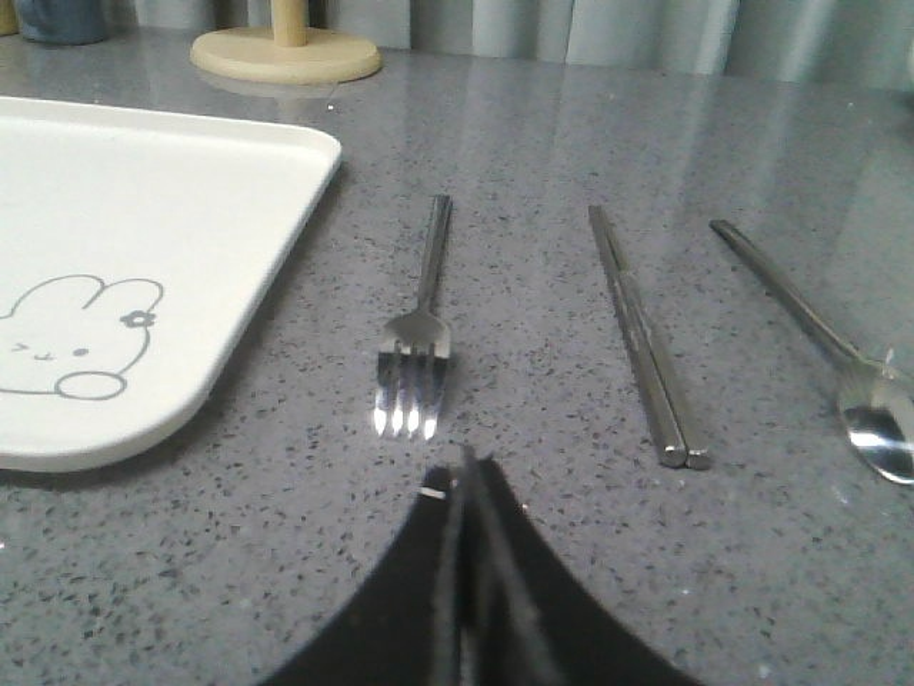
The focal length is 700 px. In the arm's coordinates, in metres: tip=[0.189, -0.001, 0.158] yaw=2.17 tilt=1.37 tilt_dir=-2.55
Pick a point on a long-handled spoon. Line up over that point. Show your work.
Long-handled spoon: at (874, 415)
Spot straight below the gripper: below the image
Gap right in the image ~ 0.139 m
Gap up in the image ~ 0.102 m
Image right, in the arm's axes = (cos(yaw), sin(yaw)) = (cos(2.17), sin(2.17)) = (-0.564, 0.826)
Image up, in the arm's axes = (-sin(yaw), cos(yaw)) = (-0.826, -0.564)
Move = gap right * image right + gap up * image up = 0.139 * (-0.564, 0.826) + 0.102 * (-0.826, -0.564) = (-0.163, 0.057) m
Target = tip + move = (0.189, -0.001) + (-0.163, 0.057) = (0.026, 0.056) m
Length of the move = sqrt((-0.163)**2 + 0.057**2) = 0.173 m
Lined up before moving (within 0.02 m)? 0.173 >= 0.02, so no
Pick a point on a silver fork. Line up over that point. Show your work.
Silver fork: at (417, 329)
Spot straight below the gripper: below the image
Gap right in the image ~ -0.013 m
Gap up in the image ~ 0.117 m
Image right, in the arm's axes = (cos(yaw), sin(yaw)) = (cos(2.17), sin(2.17)) = (-0.564, 0.826)
Image up, in the arm's axes = (-sin(yaw), cos(yaw)) = (-0.826, -0.564)
Move = gap right * image right + gap up * image up = -0.013 * (-0.564, 0.826) + 0.117 * (-0.826, -0.564) = (-0.089, -0.077) m
Target = tip + move = (0.189, -0.001) + (-0.089, -0.077) = (0.100, -0.078) m
Length of the move = sqrt((-0.089)**2 + (-0.077)**2) = 0.118 m
Lined up before moving (within 0.02 m)? 0.118 >= 0.02, so no
